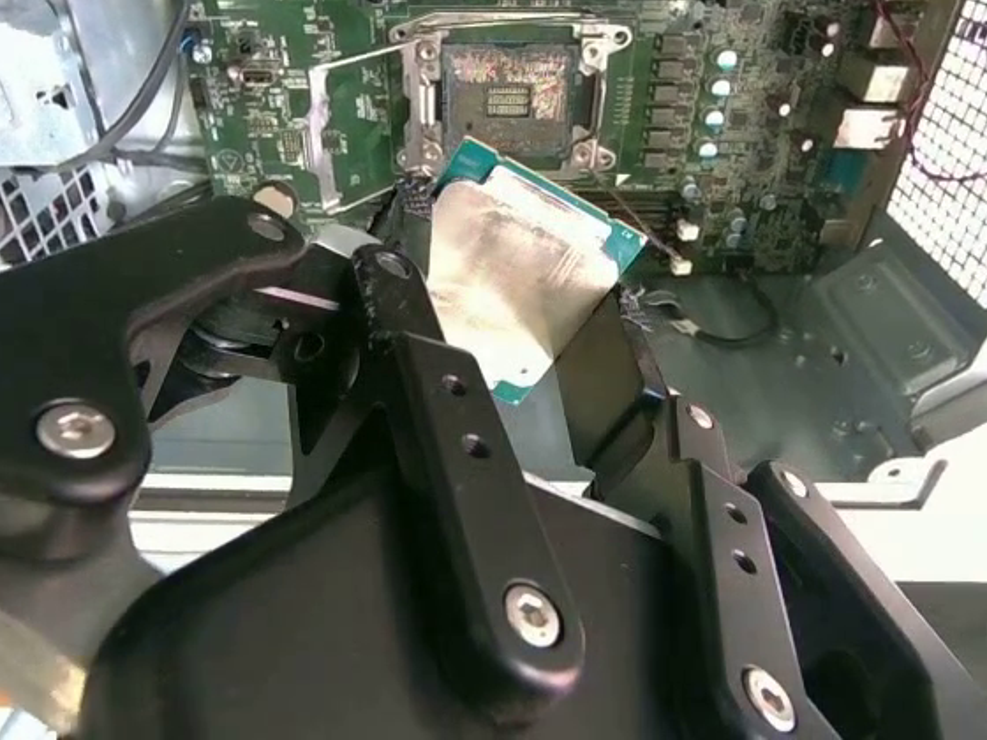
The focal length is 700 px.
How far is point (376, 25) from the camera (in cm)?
29.6
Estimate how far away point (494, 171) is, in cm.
13.6
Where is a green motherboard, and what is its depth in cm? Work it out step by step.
Position in the image: (647, 48)
Opposite edges: (192, 82), (836, 82)
Apparent size = 836 - 192 = 644 px
Real size: about 28.3 cm
Depth = focal length * real size / apparent size = 700 * 28.3 / 644 = 30.8 cm
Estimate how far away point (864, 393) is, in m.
0.266
